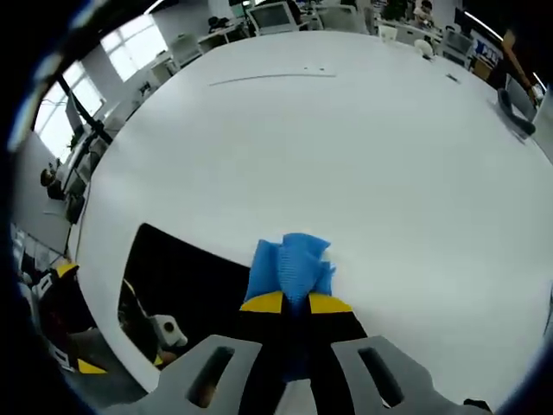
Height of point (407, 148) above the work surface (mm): 0
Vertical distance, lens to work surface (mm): 149
